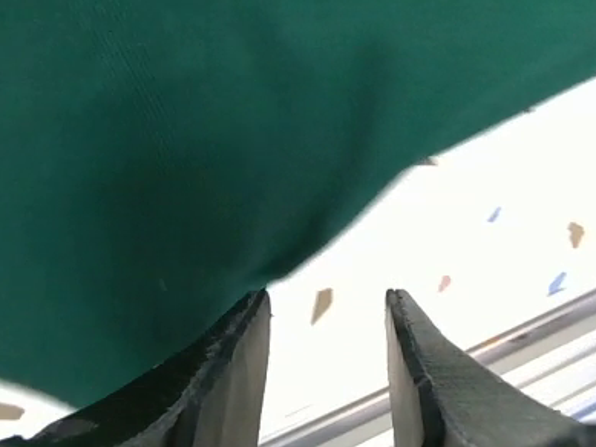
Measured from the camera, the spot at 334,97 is 17.0 cm away.
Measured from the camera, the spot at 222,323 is 12.1 cm away.
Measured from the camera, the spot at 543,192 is 22.6 cm away.
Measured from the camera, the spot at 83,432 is 7.1 cm away.
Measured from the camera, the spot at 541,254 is 24.5 cm away.
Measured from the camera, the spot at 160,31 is 14.3 cm away.
